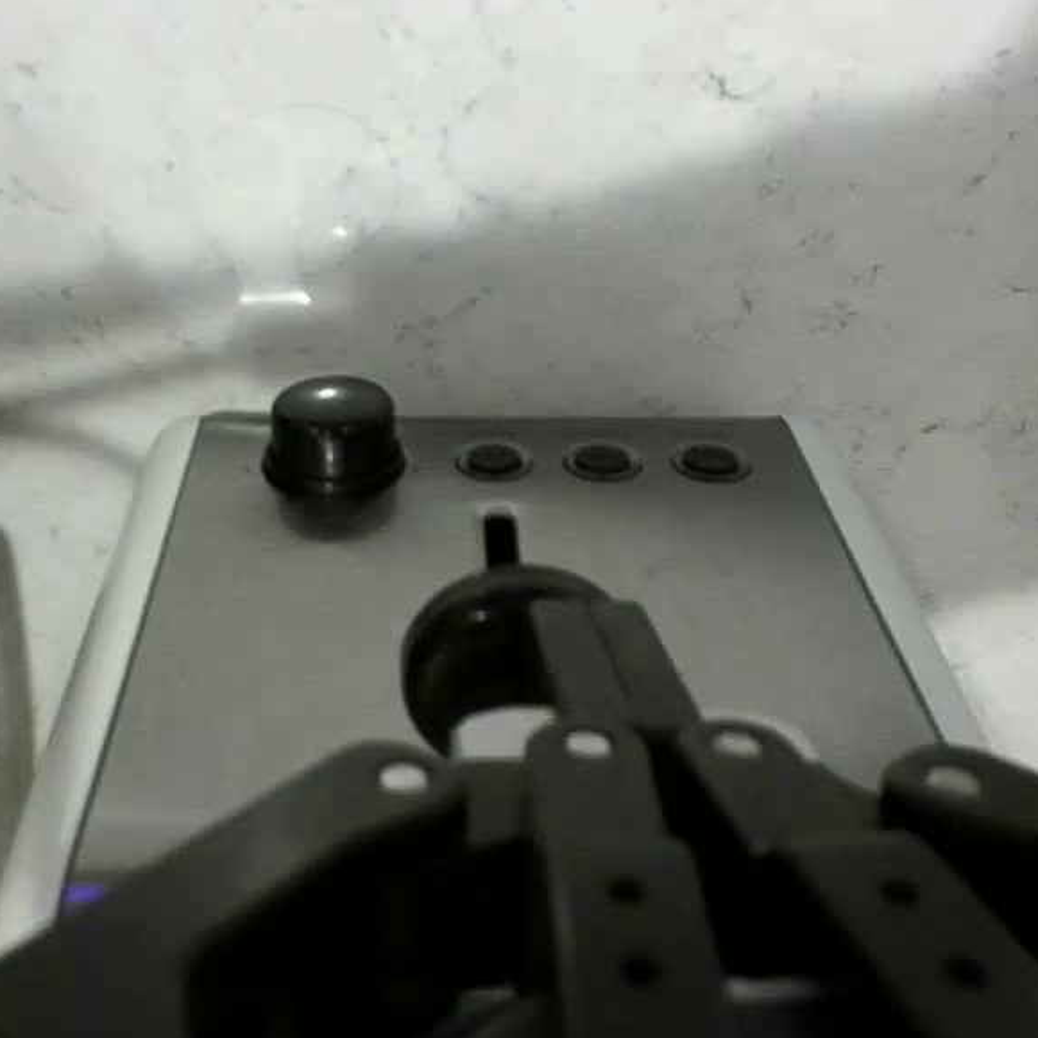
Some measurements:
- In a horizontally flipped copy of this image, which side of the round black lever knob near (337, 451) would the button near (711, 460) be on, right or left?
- Left
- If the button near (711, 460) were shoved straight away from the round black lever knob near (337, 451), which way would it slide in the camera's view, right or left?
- Right
